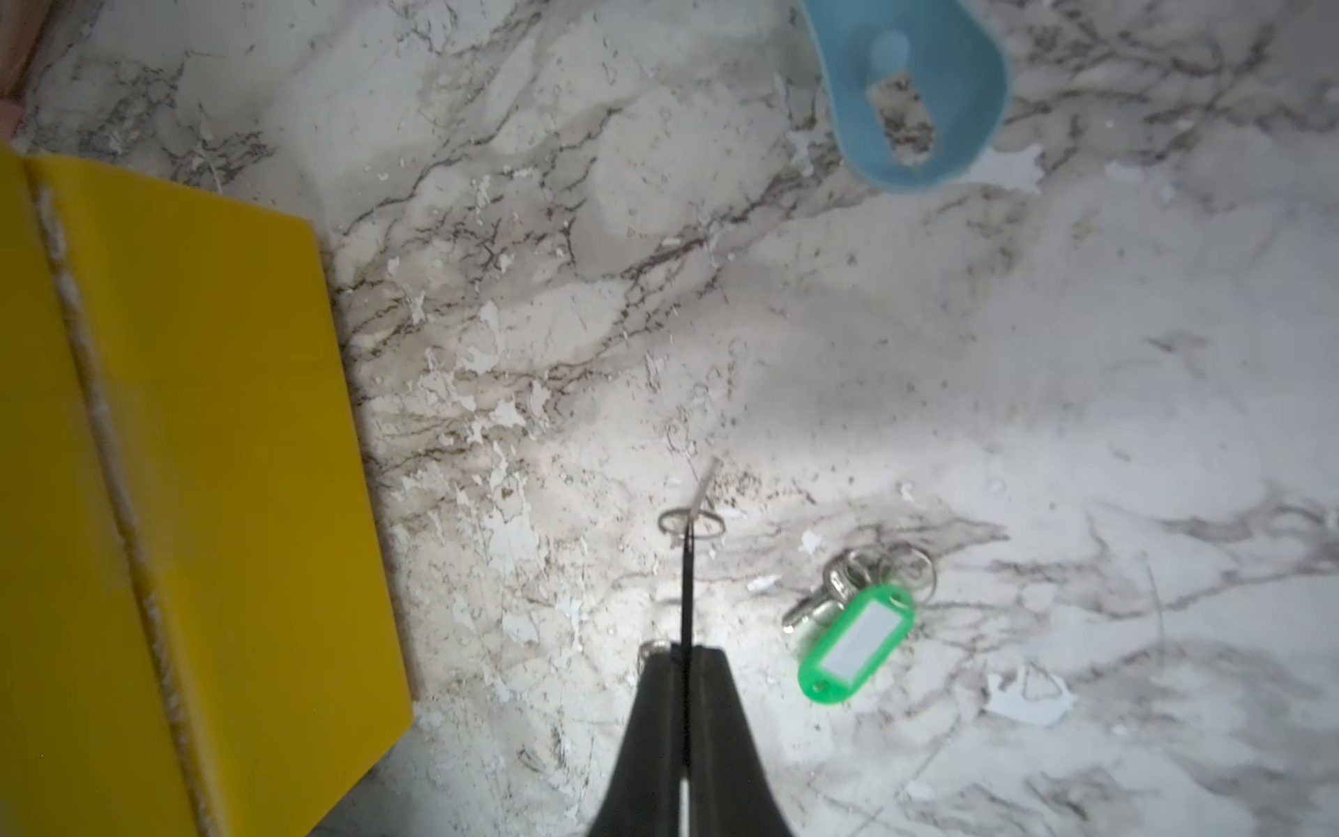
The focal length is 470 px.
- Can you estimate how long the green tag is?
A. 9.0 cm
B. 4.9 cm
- B.
